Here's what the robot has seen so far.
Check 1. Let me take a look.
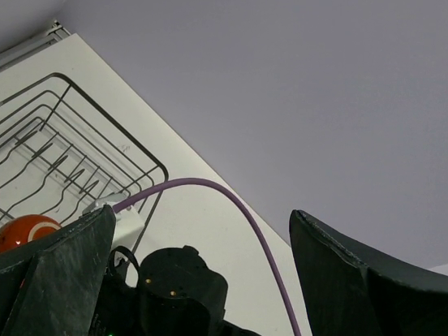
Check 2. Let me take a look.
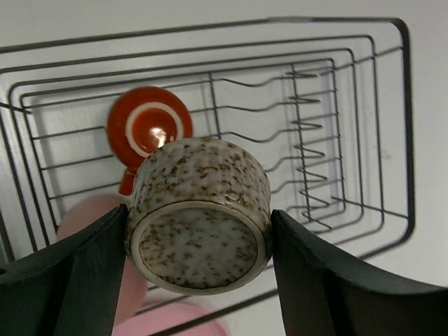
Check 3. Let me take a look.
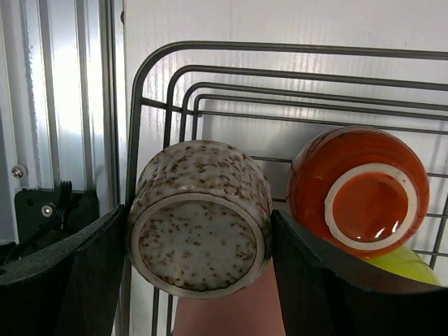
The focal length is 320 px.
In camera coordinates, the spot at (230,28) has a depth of 9 inches.
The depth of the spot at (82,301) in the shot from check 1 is 4 inches.
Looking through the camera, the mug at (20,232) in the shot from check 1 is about 13 inches away.
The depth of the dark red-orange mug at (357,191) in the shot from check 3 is 7 inches.
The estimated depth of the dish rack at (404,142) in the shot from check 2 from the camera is 20 inches.
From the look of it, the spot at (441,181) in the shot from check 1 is 30 inches from the camera.
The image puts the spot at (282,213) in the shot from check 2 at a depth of 5 inches.
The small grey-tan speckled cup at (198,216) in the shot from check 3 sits 5 inches from the camera.
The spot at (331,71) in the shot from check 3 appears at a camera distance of 9 inches.
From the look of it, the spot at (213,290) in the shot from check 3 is 5 inches from the camera.
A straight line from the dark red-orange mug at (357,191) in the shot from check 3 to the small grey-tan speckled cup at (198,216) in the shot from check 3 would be 4 inches long.
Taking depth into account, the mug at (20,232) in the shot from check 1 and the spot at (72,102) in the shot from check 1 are 15 inches apart.
